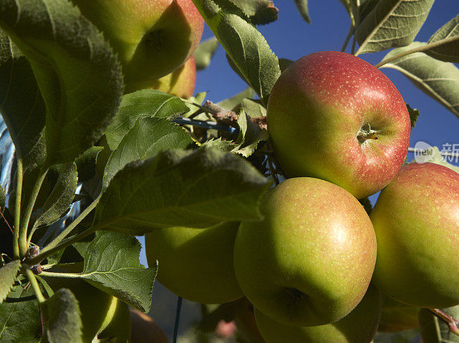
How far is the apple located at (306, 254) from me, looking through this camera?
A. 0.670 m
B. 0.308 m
B.
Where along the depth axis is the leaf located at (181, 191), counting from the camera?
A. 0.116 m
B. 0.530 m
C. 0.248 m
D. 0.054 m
C.
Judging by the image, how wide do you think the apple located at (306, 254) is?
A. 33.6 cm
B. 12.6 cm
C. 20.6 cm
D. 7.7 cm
D.
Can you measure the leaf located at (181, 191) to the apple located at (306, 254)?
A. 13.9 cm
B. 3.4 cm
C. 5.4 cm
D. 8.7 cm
D.
